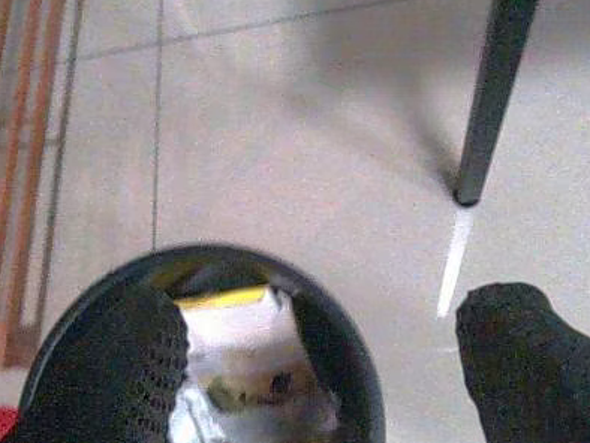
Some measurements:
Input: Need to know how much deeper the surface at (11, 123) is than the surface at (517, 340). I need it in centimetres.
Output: 64.2
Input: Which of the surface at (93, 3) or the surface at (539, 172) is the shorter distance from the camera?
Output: surface at (539, 172)
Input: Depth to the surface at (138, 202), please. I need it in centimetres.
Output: 70.4
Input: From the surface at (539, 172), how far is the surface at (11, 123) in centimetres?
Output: 59.4
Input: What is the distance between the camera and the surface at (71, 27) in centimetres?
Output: 80.4
